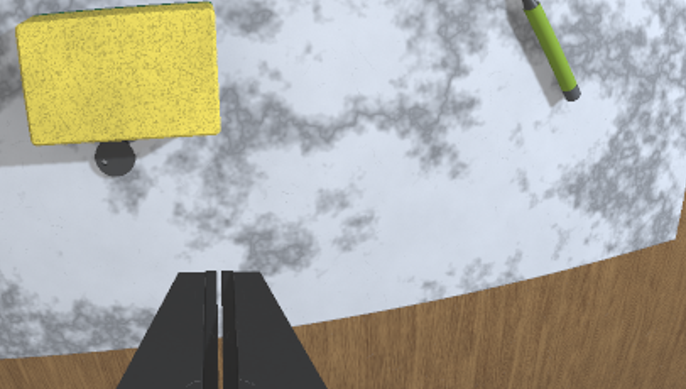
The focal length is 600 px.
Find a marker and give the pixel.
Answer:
[549, 43]

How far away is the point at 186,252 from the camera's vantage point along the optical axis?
0.40 metres

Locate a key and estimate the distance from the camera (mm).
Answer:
[119,156], 354 mm

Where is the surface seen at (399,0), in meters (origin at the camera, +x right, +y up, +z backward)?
(0.037, 0.118, -0.357)

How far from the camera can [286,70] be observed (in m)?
0.36

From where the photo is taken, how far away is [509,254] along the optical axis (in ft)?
1.52

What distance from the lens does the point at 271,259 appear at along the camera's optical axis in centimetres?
41.5

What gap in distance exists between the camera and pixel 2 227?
35.9 centimetres

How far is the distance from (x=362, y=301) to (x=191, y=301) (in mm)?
353

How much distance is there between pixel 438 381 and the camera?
1533 mm

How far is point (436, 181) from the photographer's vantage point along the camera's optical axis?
41.8 centimetres

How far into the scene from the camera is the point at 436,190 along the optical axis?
1.382 ft

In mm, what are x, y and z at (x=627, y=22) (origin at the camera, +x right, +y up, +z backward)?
(216, 121, -402)

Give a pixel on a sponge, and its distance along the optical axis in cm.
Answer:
(120, 73), 30.1 cm
